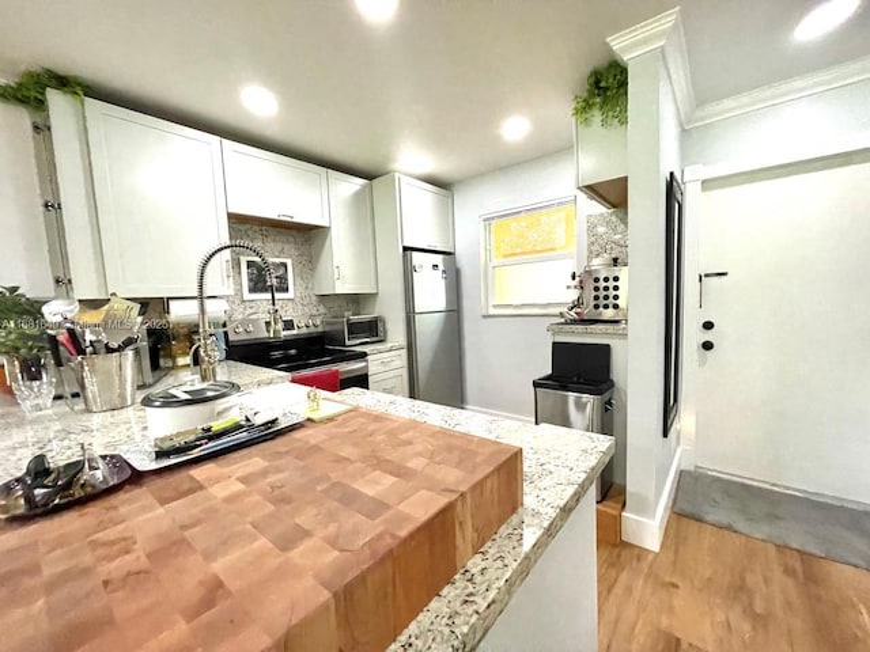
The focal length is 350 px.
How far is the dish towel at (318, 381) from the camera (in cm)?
197.0
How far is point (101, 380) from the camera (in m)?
1.200
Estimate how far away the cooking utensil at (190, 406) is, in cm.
76.6
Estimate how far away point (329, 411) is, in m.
0.874
